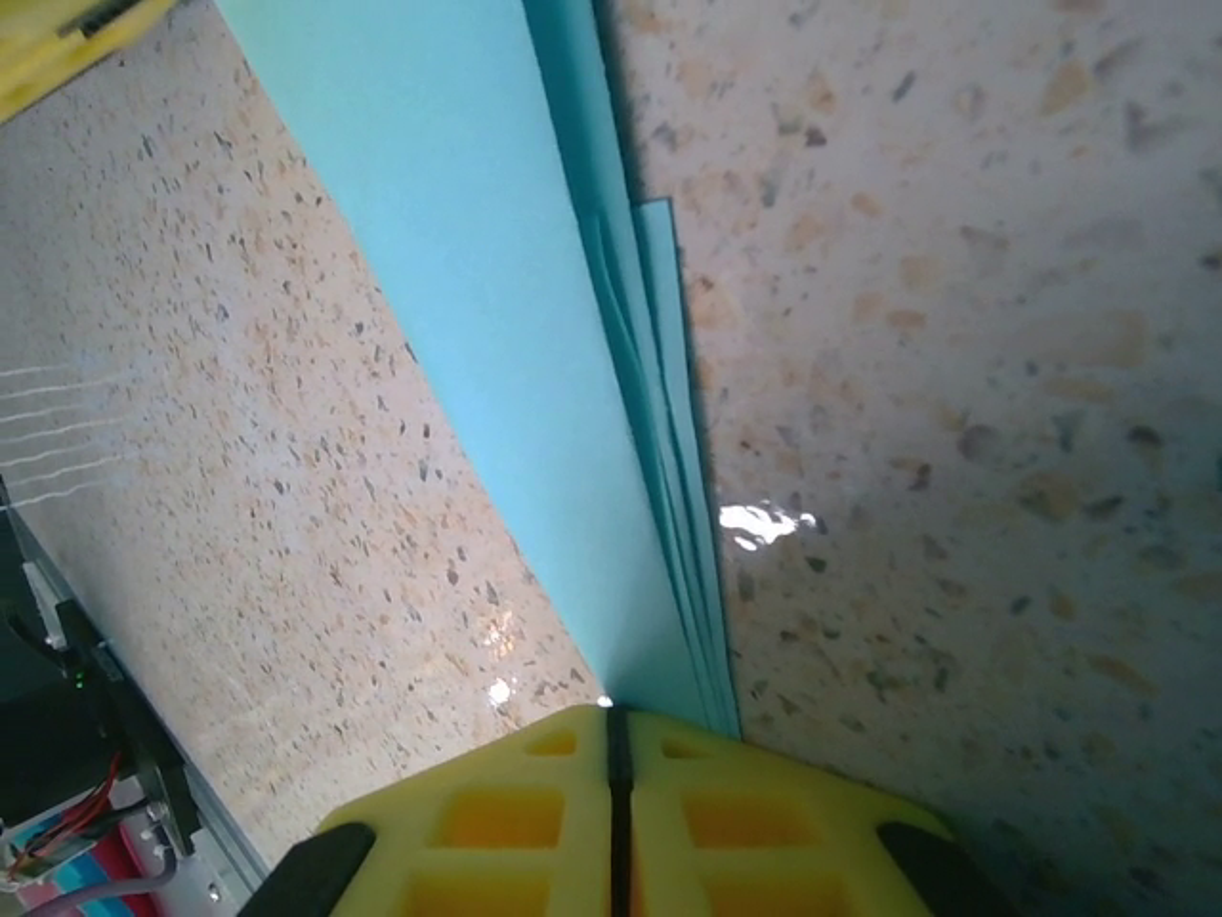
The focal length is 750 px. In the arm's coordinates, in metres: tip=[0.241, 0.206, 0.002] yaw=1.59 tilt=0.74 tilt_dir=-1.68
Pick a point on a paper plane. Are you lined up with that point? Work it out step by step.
Paper plane: at (478, 249)
Going straight down, the gripper lands at: (631, 738)
Offset right in the picture ≈ -0.019 m
Offset up in the picture ≈ 0.058 m
Picture right, in the arm's axes = (cos(yaw), sin(yaw)) = (cos(1.59), sin(1.59)) = (-0.019, 1.000)
Picture up, in the arm's axes = (-sin(yaw), cos(yaw)) = (-1.000, -0.019)
Move = offset right × picture right + offset up × picture up = -0.019 × (-0.019, 1.000) + 0.058 × (-1.000, -0.019) = (-0.058, -0.020) m
New position = tip + move = (0.241, 0.206) + (-0.058, -0.020) = (0.183, 0.186) m
Length of the move = √((-0.058)² + (-0.020)²) = 0.061 m
Lined up (within 0.02 m)? 0.061 ≥ 0.02, so no
